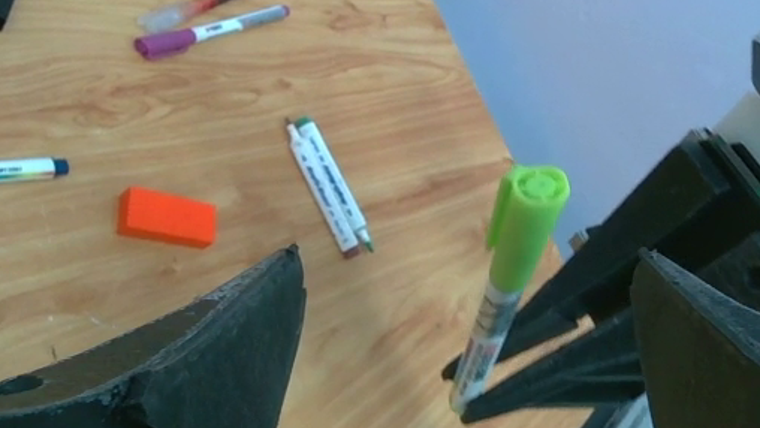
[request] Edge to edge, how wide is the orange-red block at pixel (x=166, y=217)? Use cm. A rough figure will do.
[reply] 3
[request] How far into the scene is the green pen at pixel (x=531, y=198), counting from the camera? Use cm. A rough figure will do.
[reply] 14
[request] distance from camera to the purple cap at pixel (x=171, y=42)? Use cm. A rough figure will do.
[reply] 41
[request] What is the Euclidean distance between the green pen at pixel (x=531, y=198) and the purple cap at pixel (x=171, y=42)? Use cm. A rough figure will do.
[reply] 36
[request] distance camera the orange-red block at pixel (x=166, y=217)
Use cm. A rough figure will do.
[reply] 36
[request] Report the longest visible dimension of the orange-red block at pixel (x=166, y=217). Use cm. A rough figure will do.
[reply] 5
